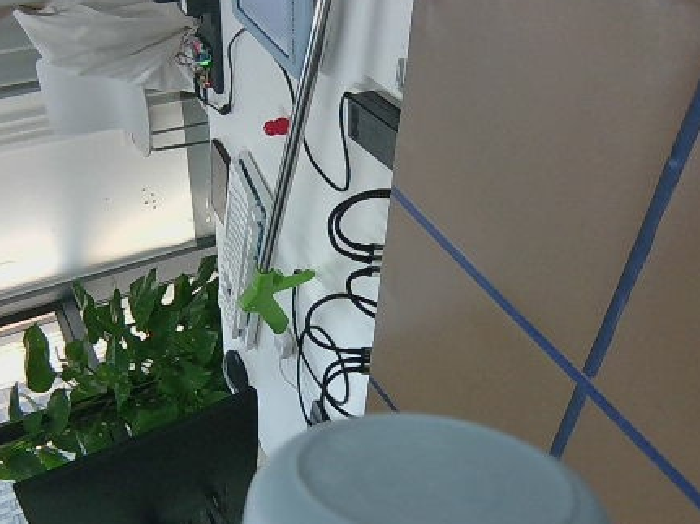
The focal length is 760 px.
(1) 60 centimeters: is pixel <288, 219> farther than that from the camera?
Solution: Yes
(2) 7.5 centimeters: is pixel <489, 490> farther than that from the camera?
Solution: Yes
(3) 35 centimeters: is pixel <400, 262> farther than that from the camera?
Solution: Yes
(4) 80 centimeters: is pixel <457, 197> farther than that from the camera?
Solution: No
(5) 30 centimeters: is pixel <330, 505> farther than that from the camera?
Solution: No
